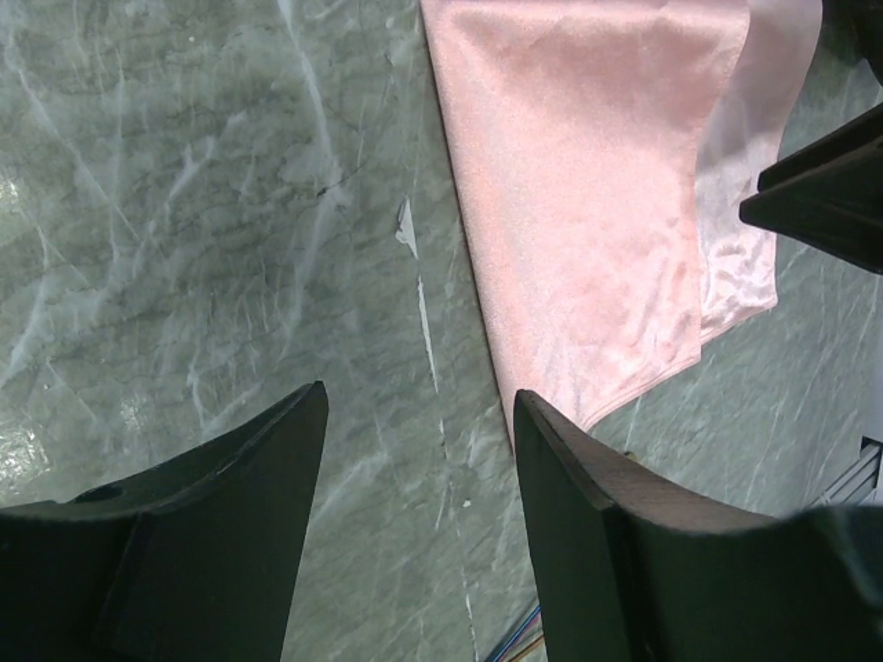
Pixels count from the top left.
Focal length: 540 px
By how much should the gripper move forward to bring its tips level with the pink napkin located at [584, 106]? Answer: approximately 19.2 cm
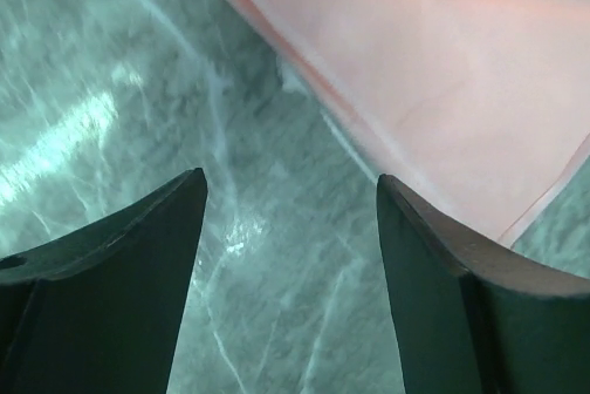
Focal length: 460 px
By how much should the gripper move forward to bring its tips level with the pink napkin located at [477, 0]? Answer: approximately 14.7 cm
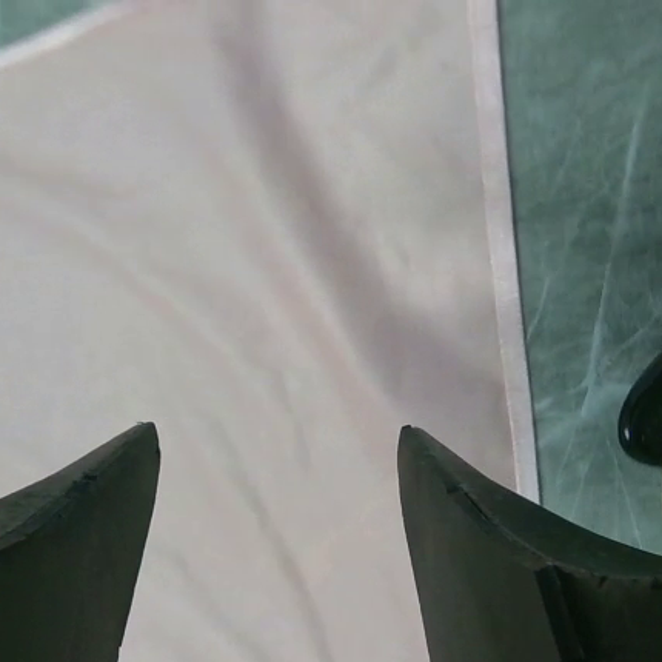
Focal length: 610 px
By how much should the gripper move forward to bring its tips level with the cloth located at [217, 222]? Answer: approximately 11.9 cm
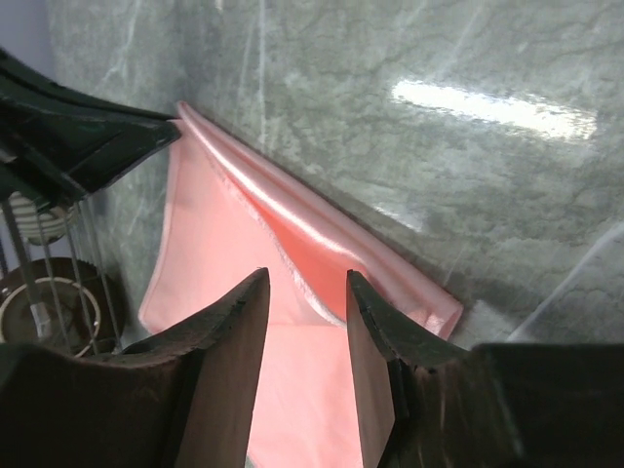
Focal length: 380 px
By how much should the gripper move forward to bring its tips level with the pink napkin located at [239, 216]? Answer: approximately 9.3 cm
